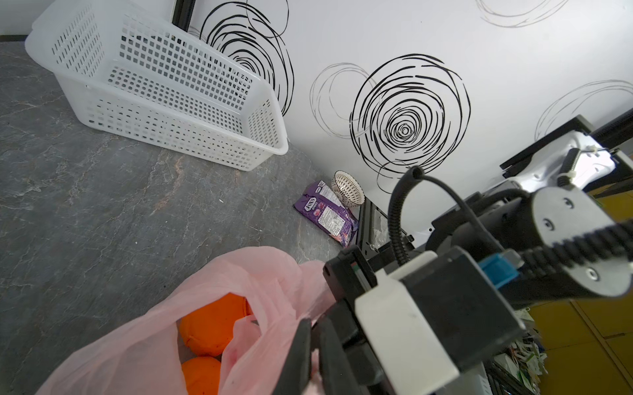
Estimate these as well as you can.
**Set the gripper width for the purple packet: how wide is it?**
Approx. 3.5 inches

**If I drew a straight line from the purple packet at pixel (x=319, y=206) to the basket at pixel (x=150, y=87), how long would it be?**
Approx. 17.1 inches

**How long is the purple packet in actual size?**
Approx. 6.5 inches

